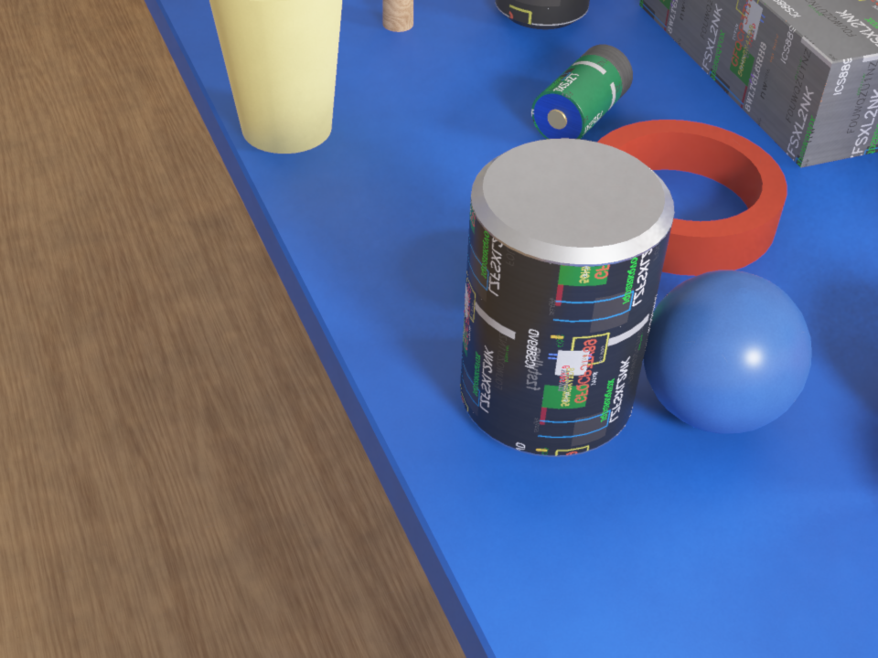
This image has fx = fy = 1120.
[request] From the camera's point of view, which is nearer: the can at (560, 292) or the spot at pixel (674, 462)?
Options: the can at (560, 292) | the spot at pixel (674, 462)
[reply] the can at (560, 292)
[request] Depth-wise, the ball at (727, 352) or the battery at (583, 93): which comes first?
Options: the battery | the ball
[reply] the ball
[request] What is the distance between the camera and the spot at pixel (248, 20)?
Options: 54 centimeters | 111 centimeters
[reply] 54 centimeters
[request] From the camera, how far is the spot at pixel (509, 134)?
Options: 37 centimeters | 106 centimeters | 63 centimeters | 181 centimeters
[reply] 63 centimeters
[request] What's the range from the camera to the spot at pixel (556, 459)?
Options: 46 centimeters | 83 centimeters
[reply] 46 centimeters
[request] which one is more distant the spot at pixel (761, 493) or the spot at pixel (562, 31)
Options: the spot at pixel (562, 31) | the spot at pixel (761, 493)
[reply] the spot at pixel (562, 31)
